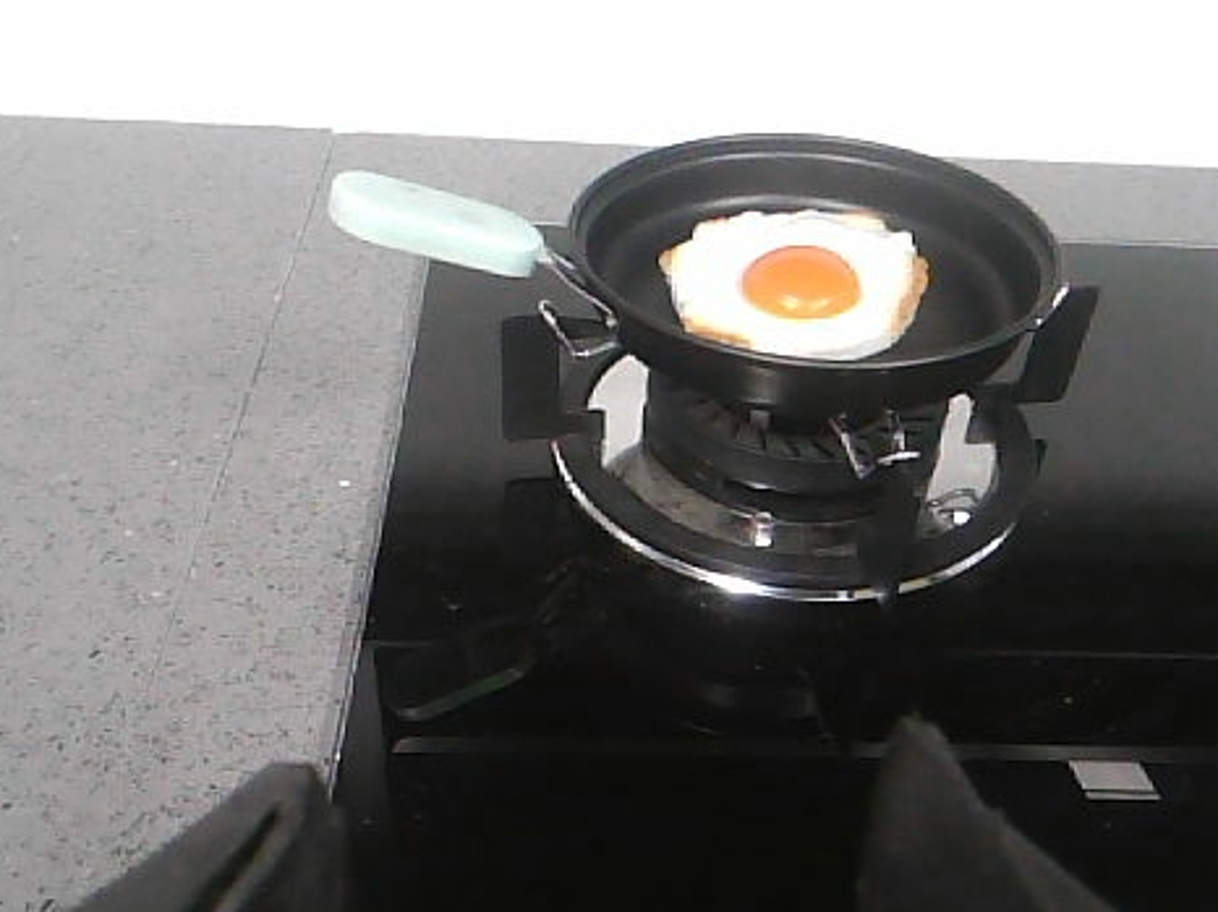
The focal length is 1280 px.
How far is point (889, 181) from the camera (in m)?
0.48
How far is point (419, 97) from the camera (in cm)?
68.0
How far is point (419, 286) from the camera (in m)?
0.57
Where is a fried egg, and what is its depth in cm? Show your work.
Location: (814, 280)
Endpoints: (664, 270), (919, 293)
Span in the image = sqrt((919 - 664)**2 + (293 - 270)**2) = 256 px
Physical span ~ 8.8 cm
Distance from the camera = focal length * physical span / span in the image = 1280 * 8.8 / 256 = 44.0 cm
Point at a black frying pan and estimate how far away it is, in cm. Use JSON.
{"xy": [991, 254], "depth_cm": 45.8}
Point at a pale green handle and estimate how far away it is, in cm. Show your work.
Location: (401, 215)
Endpoints: (331, 197), (544, 252)
Span in the image = sqrt((544 - 331)**2 + (252 - 197)**2) = 220 px
Physical span ~ 6.4 cm
Distance from the camera = focal length * physical span / span in the image = 1280 * 6.4 / 220 = 37.2 cm
